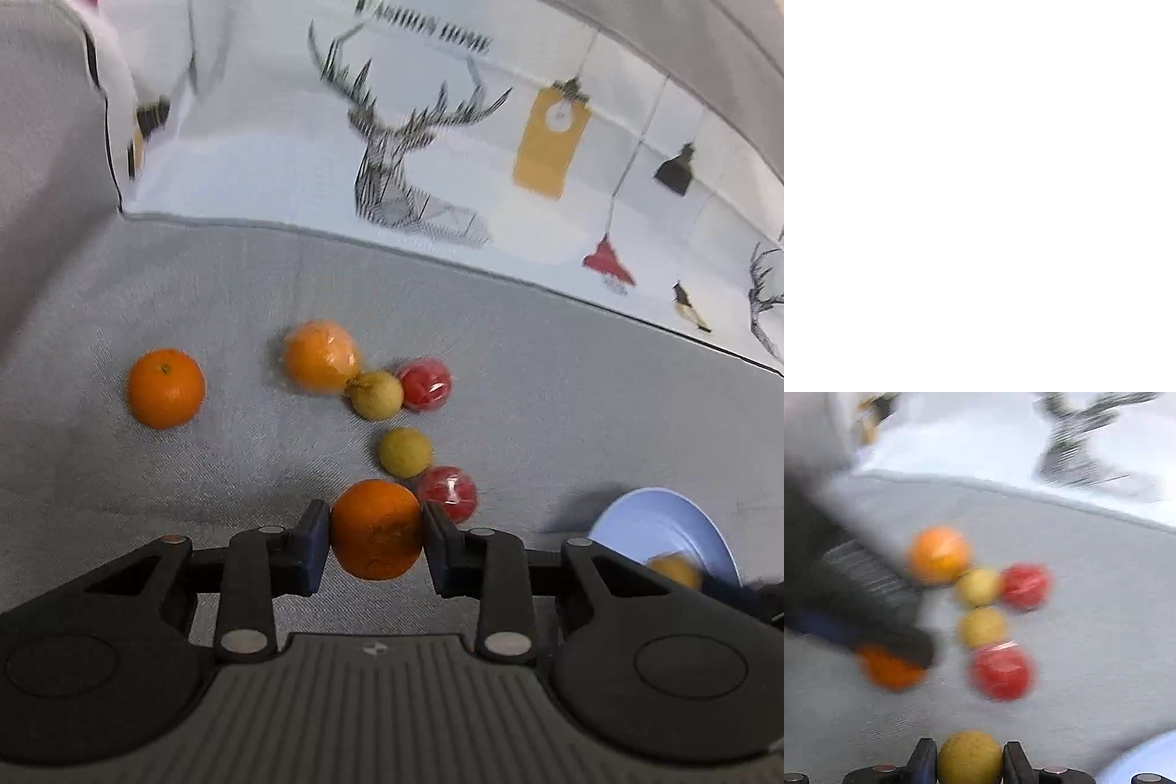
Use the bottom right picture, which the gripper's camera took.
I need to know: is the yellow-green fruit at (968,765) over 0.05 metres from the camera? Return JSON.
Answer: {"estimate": true}
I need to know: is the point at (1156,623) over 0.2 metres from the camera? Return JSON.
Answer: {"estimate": true}
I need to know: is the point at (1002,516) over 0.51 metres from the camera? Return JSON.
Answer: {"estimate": false}
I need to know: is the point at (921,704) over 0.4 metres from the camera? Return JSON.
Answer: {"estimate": false}
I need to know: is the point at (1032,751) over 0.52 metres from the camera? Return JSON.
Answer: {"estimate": false}
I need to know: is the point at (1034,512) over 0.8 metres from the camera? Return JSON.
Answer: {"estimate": false}
